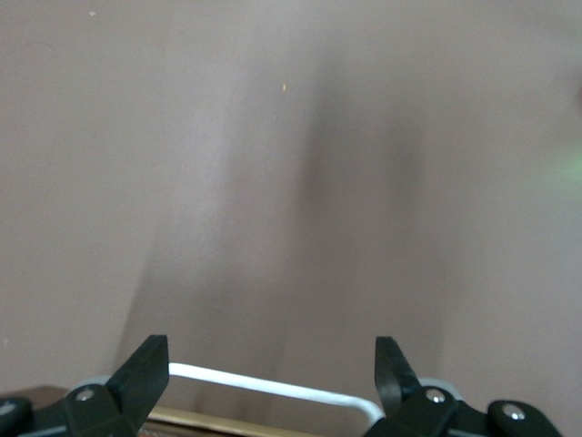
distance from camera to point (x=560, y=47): 55.6 cm.
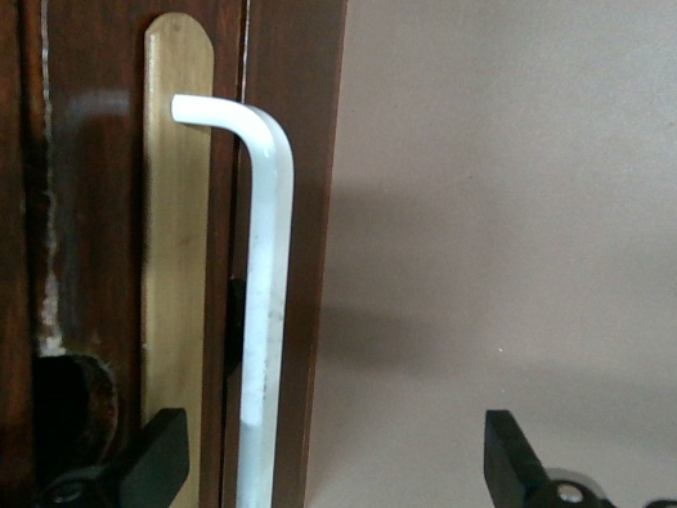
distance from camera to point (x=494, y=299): 27.0 cm.
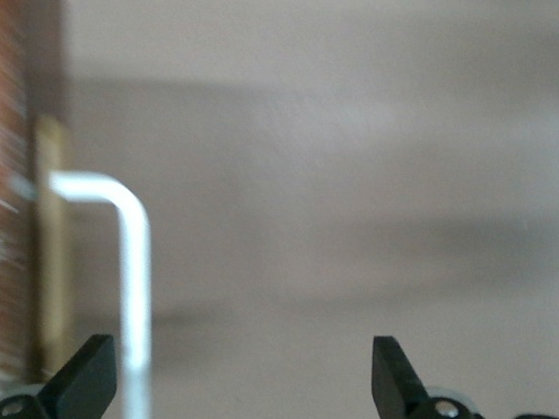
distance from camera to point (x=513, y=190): 36.4 cm.
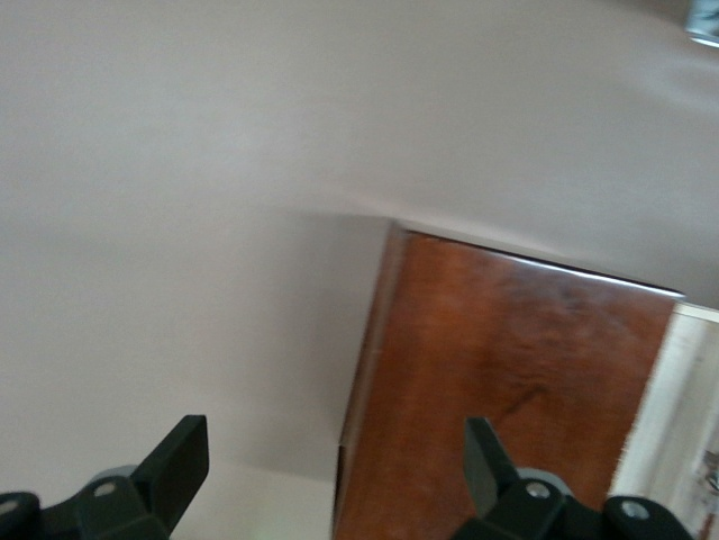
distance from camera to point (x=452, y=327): 39.5 cm.
